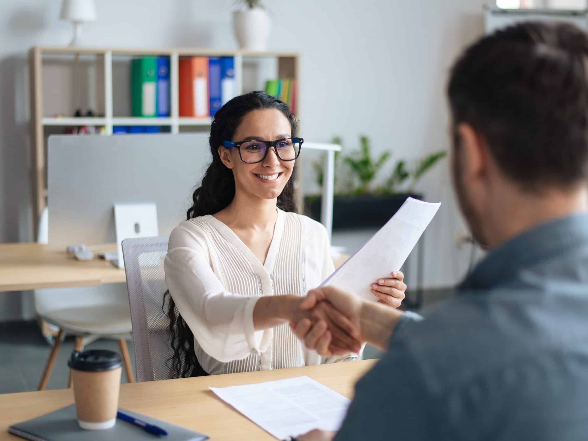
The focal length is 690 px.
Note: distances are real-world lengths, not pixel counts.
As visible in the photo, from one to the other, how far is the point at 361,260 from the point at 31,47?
3.26m

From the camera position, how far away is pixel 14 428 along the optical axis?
1151 millimetres

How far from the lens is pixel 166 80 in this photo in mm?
4196

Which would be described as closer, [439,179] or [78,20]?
[78,20]

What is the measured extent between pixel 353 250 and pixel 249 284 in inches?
133

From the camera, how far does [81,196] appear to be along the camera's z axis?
2498 mm

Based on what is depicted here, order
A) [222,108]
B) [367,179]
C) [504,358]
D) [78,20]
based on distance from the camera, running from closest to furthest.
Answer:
[504,358], [222,108], [78,20], [367,179]

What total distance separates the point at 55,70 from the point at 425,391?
4.06 m

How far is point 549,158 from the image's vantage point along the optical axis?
0.68 meters

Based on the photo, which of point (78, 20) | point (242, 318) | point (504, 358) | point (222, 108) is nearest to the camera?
point (504, 358)

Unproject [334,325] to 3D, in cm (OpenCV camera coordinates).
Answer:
(7, 19, 124)

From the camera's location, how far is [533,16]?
4815 mm

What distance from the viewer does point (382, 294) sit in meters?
1.59

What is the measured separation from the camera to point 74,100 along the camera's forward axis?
429 centimetres

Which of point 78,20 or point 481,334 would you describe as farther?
point 78,20

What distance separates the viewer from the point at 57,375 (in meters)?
3.49

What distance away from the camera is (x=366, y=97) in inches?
193

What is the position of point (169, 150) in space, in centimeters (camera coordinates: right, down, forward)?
(-45, -25, 252)

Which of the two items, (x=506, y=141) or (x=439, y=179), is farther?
(x=439, y=179)

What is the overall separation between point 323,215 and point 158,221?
2.27ft

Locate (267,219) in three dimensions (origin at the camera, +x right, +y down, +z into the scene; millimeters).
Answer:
(-71, -2, 1838)

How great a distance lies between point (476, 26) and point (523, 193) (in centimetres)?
475

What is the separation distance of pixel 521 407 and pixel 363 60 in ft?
14.7
